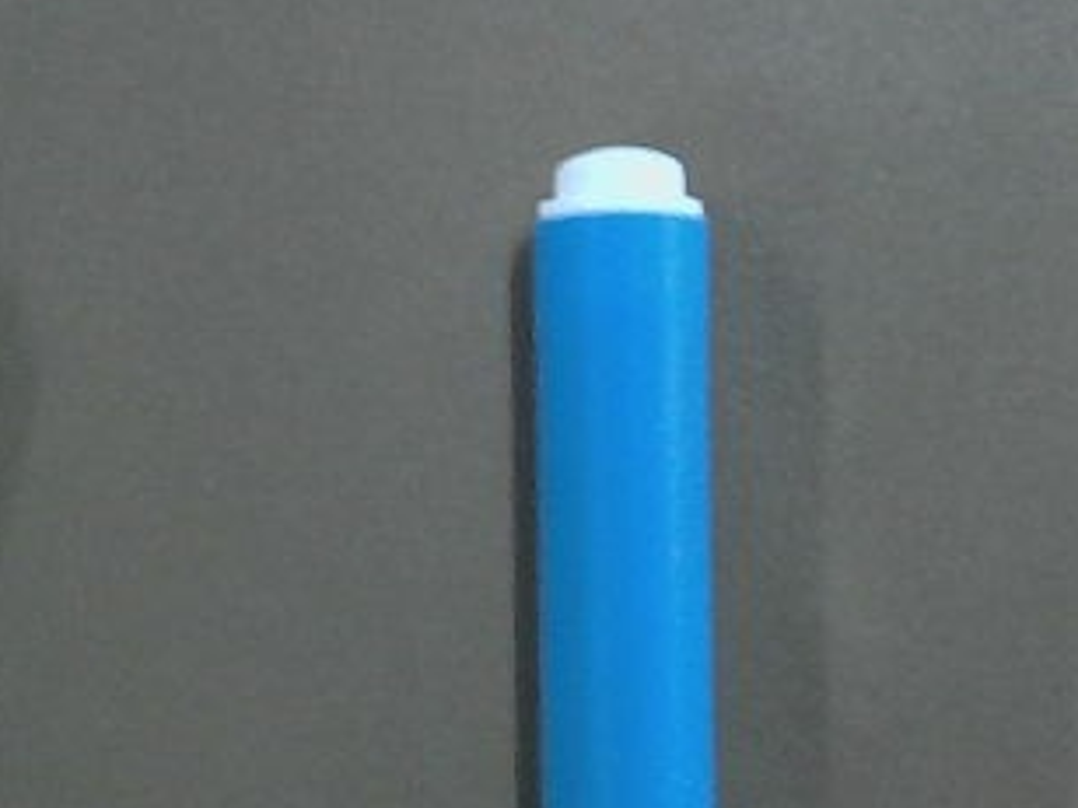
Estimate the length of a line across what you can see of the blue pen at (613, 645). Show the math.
True size: about 1.5 cm
Edges: (539, 647), (707, 644)
Apparent size = sqrt((707 - 539)^2 + (647 - 644)^2) = 168 px
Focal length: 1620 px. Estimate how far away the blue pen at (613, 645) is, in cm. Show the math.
Distance from the camera = focal length * true size / apparent size = 1620 * 1.5 / 168 = 14.5 cm
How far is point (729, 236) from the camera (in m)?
0.157
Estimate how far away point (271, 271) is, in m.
0.156
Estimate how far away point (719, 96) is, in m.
0.157
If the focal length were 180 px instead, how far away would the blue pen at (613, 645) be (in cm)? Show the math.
Distance from the camera = focal length * true size / apparent size = 180 * 1.5 / 168 = 1.6 cm
